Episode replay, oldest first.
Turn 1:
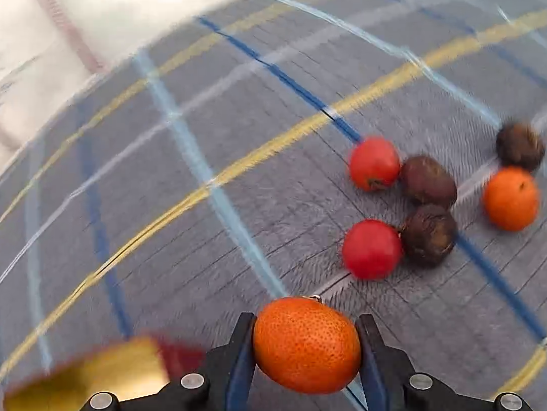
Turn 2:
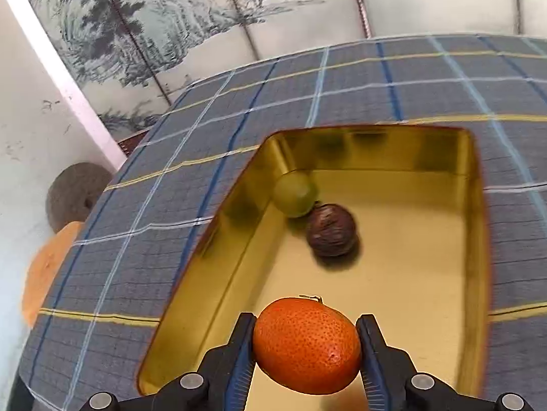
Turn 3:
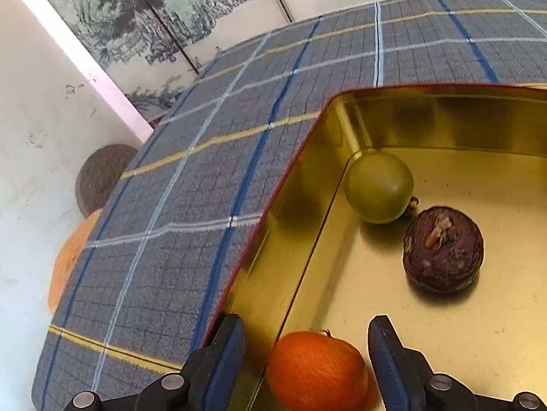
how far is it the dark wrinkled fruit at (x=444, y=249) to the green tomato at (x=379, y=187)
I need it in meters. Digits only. 0.044
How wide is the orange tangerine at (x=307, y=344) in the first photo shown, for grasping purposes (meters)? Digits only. 0.034
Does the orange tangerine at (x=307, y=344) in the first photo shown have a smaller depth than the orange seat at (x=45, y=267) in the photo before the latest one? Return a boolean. True
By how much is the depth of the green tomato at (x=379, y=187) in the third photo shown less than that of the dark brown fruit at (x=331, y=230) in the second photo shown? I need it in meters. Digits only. 0.068
